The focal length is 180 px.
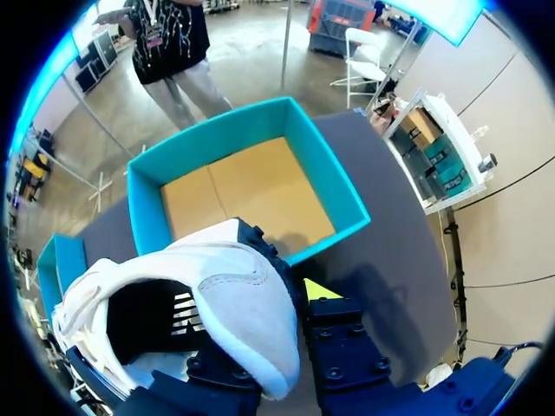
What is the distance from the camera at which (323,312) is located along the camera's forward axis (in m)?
0.069

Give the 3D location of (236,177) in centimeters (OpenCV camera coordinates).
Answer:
(-12.6, -8.5, 41.4)

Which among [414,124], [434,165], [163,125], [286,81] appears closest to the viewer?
[414,124]

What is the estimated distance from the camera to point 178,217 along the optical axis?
371mm

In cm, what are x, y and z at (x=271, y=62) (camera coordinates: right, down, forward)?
(-22.8, -192.4, 174.5)

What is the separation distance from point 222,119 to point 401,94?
2.228 metres

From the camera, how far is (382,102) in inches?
47.48

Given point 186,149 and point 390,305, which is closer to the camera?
point 186,149

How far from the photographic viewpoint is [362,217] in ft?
0.933

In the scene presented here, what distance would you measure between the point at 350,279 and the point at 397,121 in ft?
4.530

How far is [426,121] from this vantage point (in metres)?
0.950

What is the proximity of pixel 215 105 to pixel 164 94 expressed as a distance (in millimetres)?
332

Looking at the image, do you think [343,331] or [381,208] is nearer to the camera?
[343,331]

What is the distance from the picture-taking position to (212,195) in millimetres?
396

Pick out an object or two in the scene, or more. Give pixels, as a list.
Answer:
- beige shoe [233, 304]

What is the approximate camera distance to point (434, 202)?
45.75 inches

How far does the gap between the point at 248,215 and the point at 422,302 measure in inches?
21.66

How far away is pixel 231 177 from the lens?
1.351 ft
